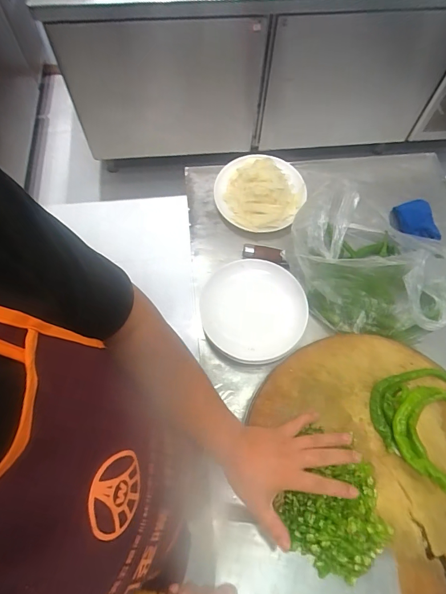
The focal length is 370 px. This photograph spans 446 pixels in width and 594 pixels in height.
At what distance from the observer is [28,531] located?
0.842ft

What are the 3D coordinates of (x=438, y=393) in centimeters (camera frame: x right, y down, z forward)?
(32.5, 14.5, 56.5)

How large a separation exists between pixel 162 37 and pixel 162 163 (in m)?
0.628

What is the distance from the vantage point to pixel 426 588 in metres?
0.478

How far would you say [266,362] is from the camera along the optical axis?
65.2 cm

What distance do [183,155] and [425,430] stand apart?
5.119 ft

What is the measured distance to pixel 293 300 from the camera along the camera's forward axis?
2.266ft

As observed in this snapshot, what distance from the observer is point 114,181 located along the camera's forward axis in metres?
2.042

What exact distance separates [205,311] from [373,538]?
16.37 inches

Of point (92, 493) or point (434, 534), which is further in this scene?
point (434, 534)

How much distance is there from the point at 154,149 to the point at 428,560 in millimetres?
1688

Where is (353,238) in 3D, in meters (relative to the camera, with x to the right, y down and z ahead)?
(0.276, -0.123, 0.789)

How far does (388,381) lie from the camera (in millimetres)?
579

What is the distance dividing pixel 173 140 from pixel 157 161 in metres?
0.219

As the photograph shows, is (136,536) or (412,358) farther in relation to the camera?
(412,358)

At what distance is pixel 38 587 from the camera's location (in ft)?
0.864

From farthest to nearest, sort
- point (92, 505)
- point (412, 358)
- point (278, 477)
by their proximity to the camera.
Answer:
1. point (412, 358)
2. point (278, 477)
3. point (92, 505)

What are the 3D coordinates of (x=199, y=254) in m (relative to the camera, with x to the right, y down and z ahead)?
(-0.048, -0.088, 0.774)

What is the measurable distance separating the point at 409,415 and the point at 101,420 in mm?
449

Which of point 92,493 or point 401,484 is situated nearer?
point 92,493

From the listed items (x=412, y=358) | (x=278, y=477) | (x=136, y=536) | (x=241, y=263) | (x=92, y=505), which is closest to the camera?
(x=92, y=505)

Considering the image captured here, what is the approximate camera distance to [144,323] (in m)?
0.407

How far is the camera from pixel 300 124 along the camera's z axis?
1.644 meters
